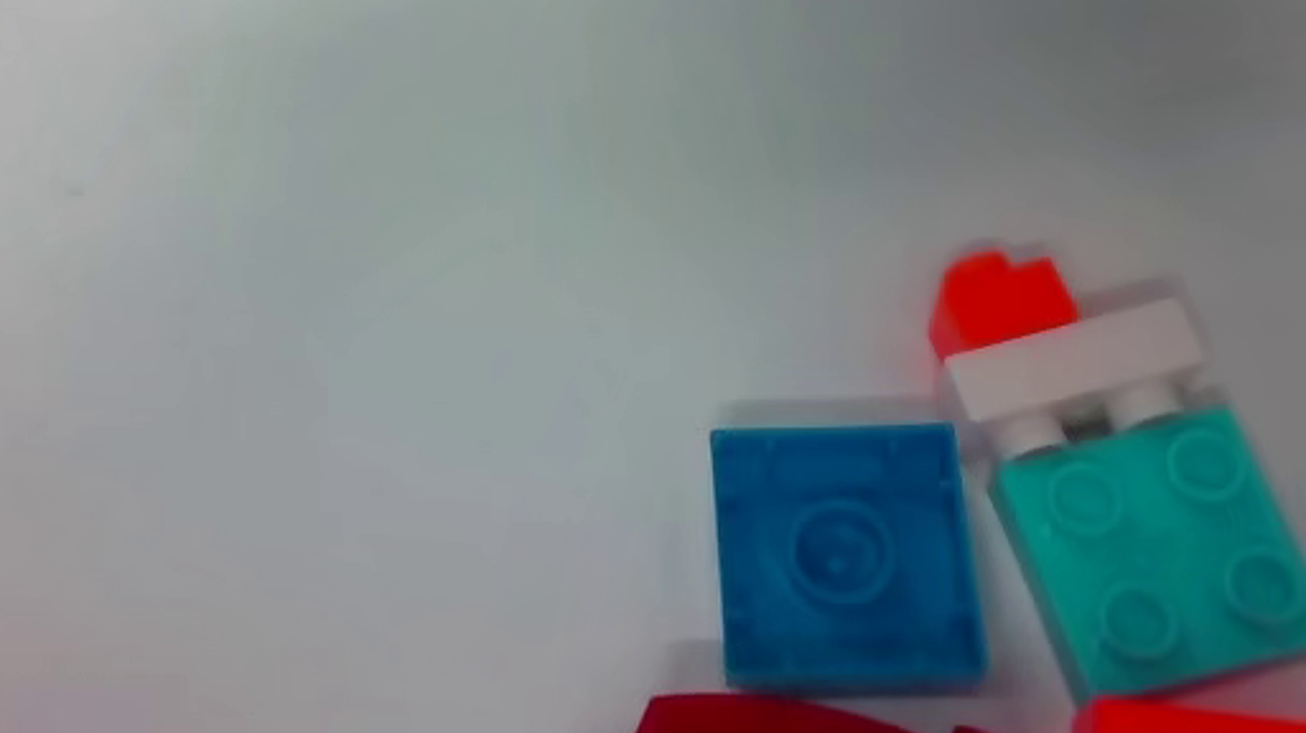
Can the hand, opened 3 inches, get around the blue block at pixel (x=849, y=551)? Return a boolean.
true

In this picture, how far from the camera is the teal block at pixel (x=1154, y=551)?
7.6 inches

How distant is the blue block at pixel (x=849, y=551) from the teal block at pixel (x=1154, y=551)?
1.5 inches

